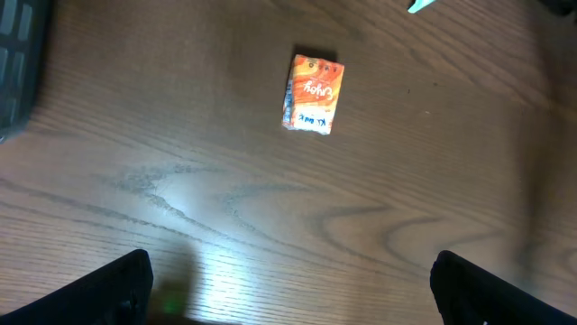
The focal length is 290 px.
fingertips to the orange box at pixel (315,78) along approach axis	0.234 metres
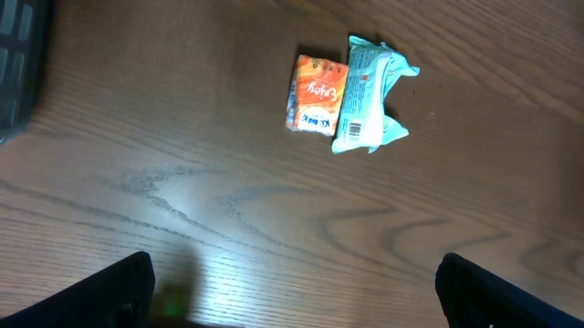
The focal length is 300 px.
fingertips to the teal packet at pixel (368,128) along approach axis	0.228 metres
